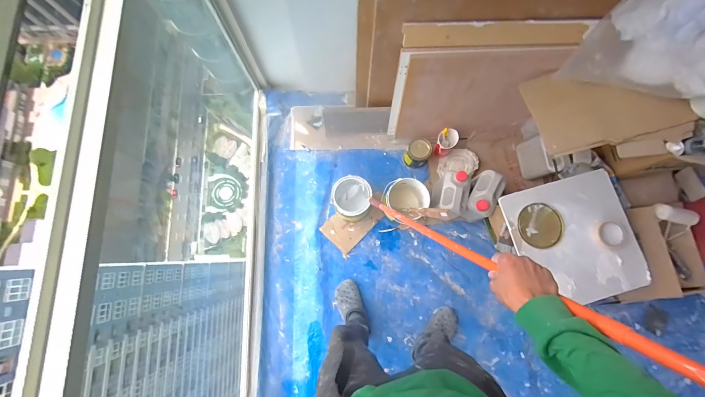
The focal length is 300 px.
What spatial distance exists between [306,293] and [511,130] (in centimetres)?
123.4

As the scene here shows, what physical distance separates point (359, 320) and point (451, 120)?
93.9 cm

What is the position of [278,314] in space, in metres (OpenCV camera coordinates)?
(-0.330, 0.515, 1.326)

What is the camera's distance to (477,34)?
38.71 inches

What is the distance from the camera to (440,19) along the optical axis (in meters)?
0.948

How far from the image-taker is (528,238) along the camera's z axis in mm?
1034

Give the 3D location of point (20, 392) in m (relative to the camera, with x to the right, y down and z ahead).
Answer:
(-0.433, 0.252, 0.389)

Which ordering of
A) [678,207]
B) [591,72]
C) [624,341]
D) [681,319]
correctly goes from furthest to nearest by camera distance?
[681,319], [678,207], [591,72], [624,341]

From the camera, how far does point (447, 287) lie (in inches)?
53.24

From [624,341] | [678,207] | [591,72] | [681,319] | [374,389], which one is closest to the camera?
[624,341]

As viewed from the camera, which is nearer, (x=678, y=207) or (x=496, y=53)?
(x=496, y=53)

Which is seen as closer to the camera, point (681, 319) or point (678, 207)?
point (678, 207)

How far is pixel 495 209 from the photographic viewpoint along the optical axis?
1213 mm

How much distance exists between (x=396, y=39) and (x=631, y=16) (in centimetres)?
66.1

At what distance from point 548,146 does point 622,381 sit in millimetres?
870

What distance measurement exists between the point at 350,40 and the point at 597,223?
1240 millimetres

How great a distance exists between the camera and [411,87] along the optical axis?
1157 mm

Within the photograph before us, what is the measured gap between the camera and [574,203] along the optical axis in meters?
1.060

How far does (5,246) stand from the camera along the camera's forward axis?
17.76 inches

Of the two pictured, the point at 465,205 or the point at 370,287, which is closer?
the point at 465,205

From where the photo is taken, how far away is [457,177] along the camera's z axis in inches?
48.09

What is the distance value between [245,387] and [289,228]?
2.200 feet

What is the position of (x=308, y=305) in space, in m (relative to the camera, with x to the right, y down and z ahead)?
(-0.198, 0.480, 1.339)
